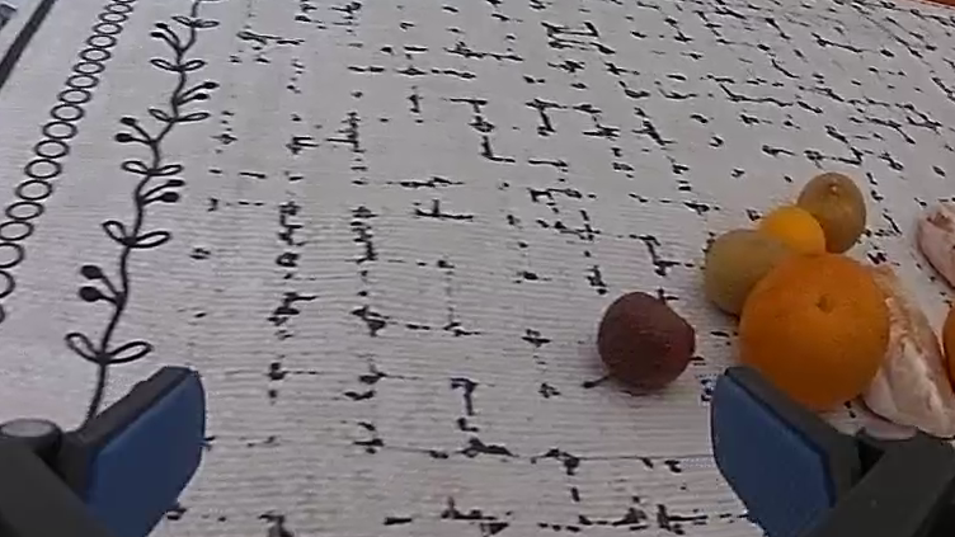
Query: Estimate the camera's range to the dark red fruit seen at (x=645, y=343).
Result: 22.9 centimeters.
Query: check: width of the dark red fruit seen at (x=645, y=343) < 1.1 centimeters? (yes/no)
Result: No.
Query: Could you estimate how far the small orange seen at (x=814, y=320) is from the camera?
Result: 22.4 centimeters.
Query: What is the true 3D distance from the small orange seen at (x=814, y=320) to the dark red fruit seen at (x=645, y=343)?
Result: 4.4 centimeters.
